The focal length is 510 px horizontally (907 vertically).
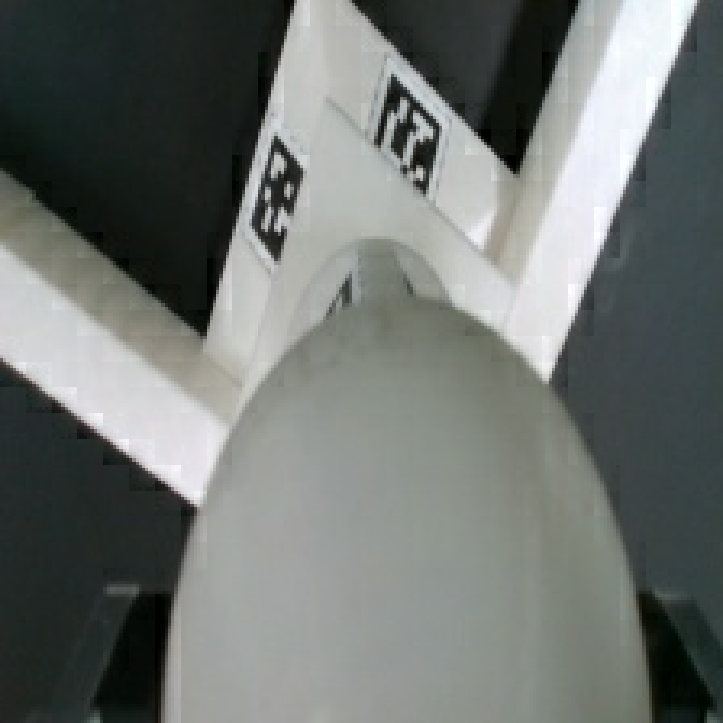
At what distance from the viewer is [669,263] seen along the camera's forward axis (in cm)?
20.2

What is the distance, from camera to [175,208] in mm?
185

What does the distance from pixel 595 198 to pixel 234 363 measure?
0.408ft

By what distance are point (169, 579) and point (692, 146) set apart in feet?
0.75

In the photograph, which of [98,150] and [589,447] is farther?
[589,447]

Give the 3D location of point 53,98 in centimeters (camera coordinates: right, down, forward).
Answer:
(-10.7, -5.0, 17.5)

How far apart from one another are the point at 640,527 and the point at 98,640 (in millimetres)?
219

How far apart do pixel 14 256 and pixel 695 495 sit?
0.26m

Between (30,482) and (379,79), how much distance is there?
0.526ft

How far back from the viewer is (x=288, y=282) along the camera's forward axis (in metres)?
0.13

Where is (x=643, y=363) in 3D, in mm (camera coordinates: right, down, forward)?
(113, 2, 209)

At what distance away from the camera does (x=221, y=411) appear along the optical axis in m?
0.17

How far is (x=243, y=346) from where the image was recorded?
0.18 meters

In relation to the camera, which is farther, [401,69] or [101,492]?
[101,492]

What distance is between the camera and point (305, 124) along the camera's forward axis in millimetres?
167

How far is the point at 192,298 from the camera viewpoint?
0.19 m

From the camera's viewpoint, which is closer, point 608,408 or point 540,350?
point 540,350

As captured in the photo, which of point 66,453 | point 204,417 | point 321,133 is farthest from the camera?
point 66,453

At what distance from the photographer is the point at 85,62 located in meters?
0.17

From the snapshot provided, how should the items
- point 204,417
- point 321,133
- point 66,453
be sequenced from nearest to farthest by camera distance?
point 321,133, point 204,417, point 66,453

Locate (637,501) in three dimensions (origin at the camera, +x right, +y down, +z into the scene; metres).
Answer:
(0.117, 0.035, 0.221)

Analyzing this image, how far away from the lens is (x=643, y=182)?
19.5cm

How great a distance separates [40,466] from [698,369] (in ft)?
0.87
